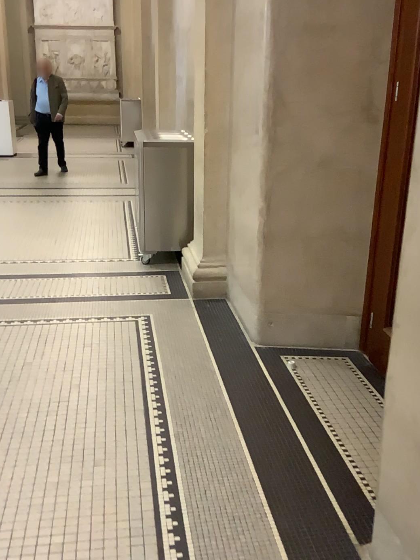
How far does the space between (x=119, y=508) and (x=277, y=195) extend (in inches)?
74.1

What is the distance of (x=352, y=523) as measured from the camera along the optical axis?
2257 millimetres

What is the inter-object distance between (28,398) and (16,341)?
0.77 m

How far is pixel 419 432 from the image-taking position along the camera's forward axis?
171 cm

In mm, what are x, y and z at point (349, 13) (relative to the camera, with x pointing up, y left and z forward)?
(1313, -691, 3237)

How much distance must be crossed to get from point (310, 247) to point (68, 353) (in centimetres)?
148

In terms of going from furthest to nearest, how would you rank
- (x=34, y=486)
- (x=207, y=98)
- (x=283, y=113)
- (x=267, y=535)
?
(x=207, y=98) > (x=283, y=113) > (x=34, y=486) > (x=267, y=535)

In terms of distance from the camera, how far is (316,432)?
2.87 m

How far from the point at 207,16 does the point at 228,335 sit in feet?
7.07

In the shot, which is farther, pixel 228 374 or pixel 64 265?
pixel 64 265

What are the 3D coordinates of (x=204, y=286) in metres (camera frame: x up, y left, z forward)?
(-0.05, 0.04, 4.70)

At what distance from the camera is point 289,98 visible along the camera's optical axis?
3.37m

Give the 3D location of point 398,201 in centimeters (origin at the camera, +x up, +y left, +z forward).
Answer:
(38, -91, 312)

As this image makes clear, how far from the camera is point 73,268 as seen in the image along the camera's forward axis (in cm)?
494

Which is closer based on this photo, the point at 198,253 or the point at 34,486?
the point at 34,486

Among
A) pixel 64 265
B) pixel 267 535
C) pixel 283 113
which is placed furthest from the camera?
pixel 64 265

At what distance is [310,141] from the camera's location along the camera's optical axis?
343 cm

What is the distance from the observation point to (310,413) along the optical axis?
3.04 m

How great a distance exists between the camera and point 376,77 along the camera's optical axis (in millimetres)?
3318

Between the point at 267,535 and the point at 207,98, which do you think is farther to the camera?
the point at 207,98

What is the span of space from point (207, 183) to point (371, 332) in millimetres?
1714

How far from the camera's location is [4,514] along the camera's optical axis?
2.28 meters

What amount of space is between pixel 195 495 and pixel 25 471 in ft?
2.25
